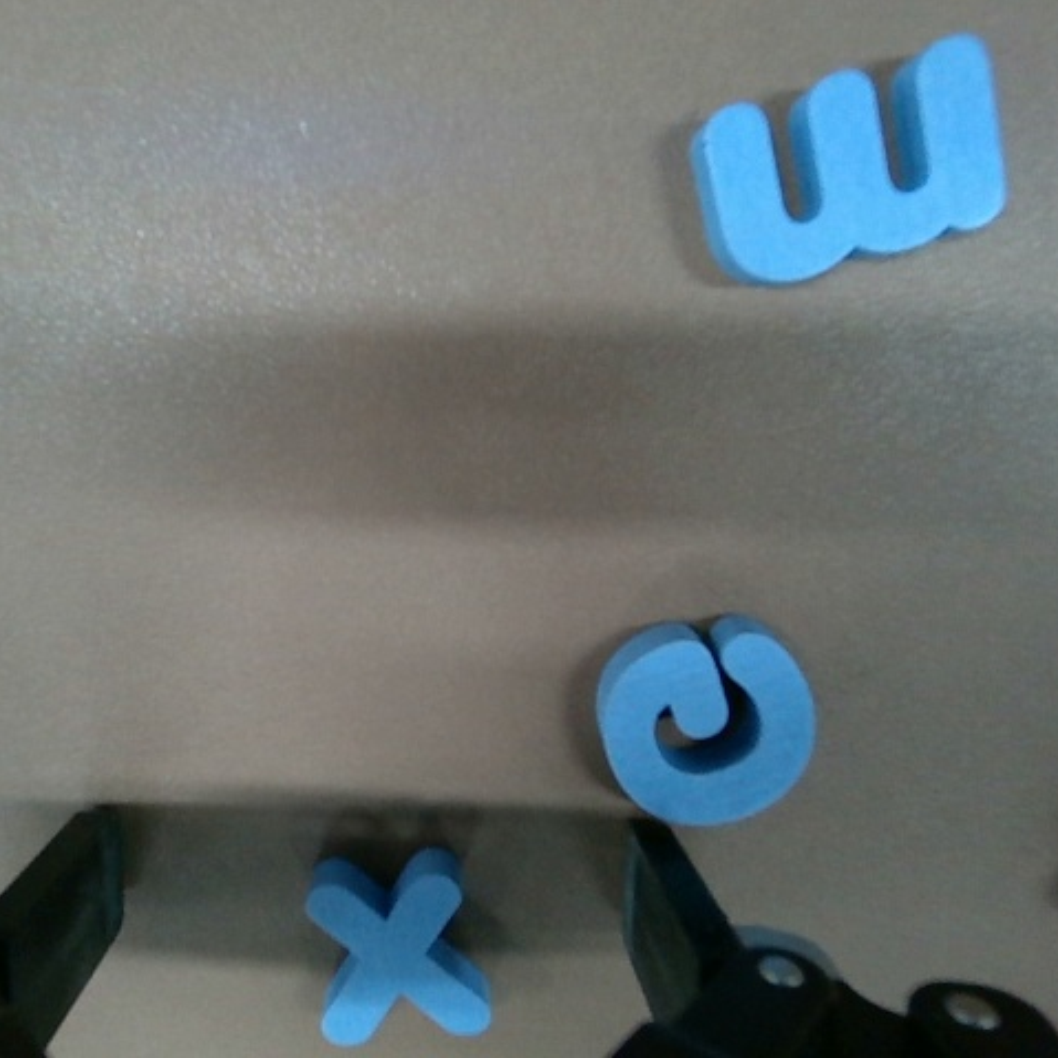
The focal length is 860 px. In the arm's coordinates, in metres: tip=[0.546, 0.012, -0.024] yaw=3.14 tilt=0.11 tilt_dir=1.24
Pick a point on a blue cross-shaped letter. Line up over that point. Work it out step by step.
Blue cross-shaped letter: at (387, 930)
Going straight down, the gripper lands at: (372, 860)
Offset right in the picture ≈ 0.005 m
Offset up in the picture ≈ 0.002 m
Picture right, in the arm's axes = (cos(yaw), sin(yaw)) = (cos(3.14), sin(3.14)) = (-1.000, 0.002)
Picture up, in the arm's axes = (-sin(yaw), cos(yaw)) = (-0.002, -1.000)
Move = offset right · picture right + offset up · picture up = 0.005 · (-1.000, 0.002) + 0.002 · (-0.002, -1.000) = (-0.005, -0.002) m
Target = tip + move = (0.546, 0.012) + (-0.005, -0.002) = (0.541, 0.010) m
Length of the move = √((-0.005)² + (-0.002)²) = 0.005 m
Lined up already (within 0.02 m)? 0.005 < 0.02, so yes
